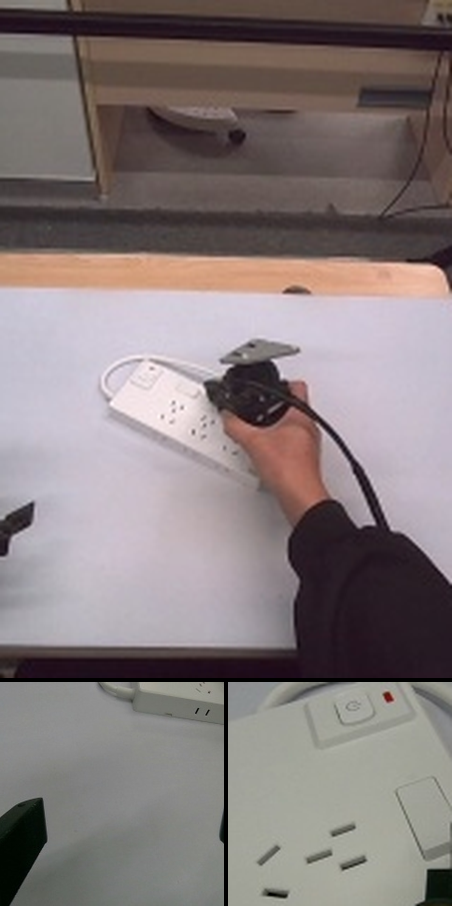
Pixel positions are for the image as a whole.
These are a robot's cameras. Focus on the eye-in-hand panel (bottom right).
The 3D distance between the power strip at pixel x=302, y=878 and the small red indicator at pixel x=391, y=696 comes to 0.08 metres.
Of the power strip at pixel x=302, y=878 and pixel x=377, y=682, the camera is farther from pixel x=377, y=682.
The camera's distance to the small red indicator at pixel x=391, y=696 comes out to 0.17 metres.
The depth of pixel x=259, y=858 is 0.13 metres.
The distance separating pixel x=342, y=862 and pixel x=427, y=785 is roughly 0.04 metres.
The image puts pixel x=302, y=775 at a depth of 0.15 metres.
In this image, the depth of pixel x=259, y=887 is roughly 0.13 metres.
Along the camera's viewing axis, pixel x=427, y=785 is 0.13 metres out.
